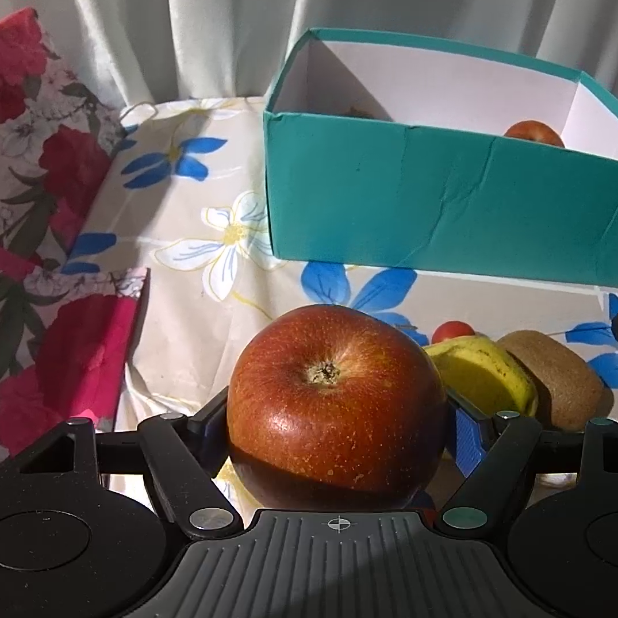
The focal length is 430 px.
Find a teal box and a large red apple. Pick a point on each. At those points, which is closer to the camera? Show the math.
Teal box: at (423, 184), depth ≈ 24.1 cm
Large red apple: at (337, 412), depth ≈ 9.9 cm
Depths: 9.9 < 24.1
Closer to the camera: large red apple
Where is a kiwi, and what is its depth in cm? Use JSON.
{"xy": [571, 391], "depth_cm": 19.7}
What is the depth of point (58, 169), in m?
0.294
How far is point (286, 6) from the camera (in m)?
0.398
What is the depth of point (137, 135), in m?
0.418
